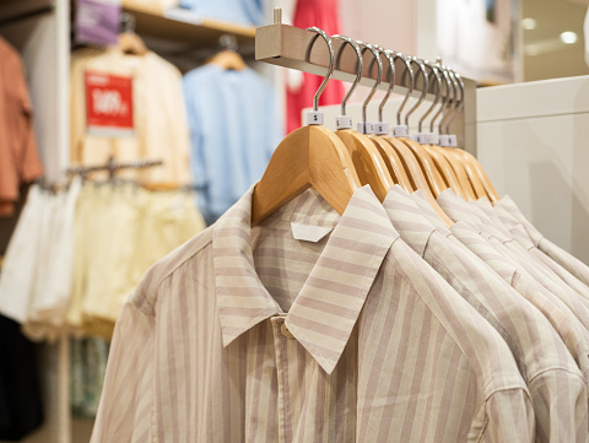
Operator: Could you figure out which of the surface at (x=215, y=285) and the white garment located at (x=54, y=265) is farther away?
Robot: The white garment located at (x=54, y=265)
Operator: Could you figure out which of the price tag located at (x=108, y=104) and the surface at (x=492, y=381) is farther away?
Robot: The price tag located at (x=108, y=104)
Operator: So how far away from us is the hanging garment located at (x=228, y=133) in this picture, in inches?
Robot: 142.6 in
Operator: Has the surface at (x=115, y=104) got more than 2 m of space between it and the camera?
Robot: Yes
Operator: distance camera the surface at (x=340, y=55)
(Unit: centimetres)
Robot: 158.3 cm
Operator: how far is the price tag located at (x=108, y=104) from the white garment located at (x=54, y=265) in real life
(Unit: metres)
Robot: 0.628 m
